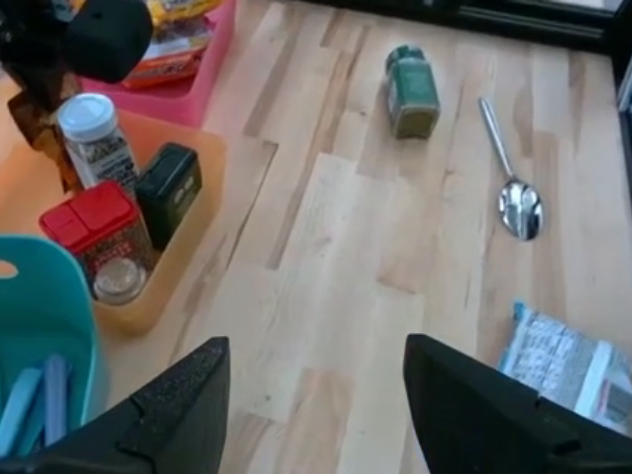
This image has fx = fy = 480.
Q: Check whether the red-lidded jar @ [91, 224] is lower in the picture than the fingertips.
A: no
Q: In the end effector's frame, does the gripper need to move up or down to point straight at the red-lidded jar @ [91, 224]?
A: down
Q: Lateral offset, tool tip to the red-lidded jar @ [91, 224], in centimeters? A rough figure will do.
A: 15 to the left
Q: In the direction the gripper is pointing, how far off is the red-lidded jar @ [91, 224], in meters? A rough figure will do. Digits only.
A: 0.25
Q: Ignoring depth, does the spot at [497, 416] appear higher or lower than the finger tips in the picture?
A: lower
